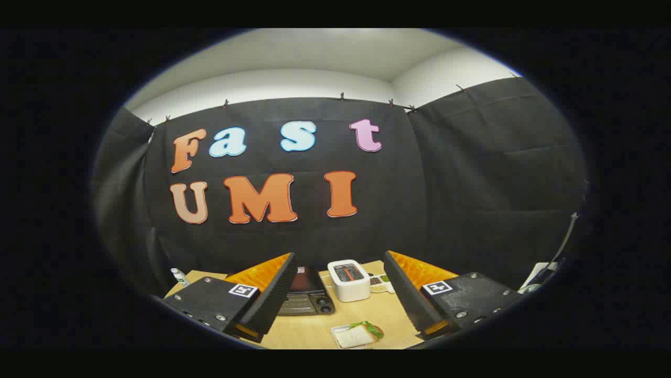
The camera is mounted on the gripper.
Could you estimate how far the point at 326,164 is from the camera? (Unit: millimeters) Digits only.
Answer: 1029
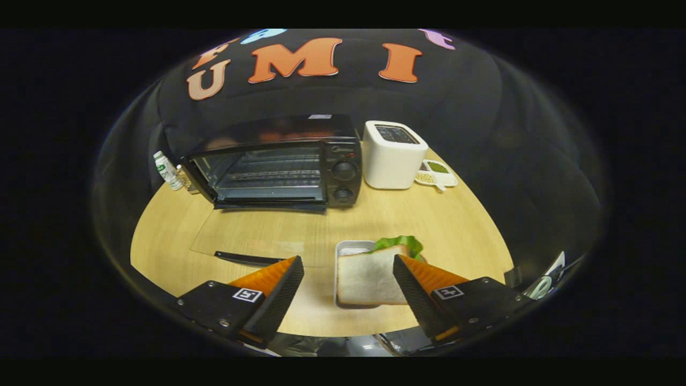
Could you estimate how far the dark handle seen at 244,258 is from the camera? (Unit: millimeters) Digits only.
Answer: 275
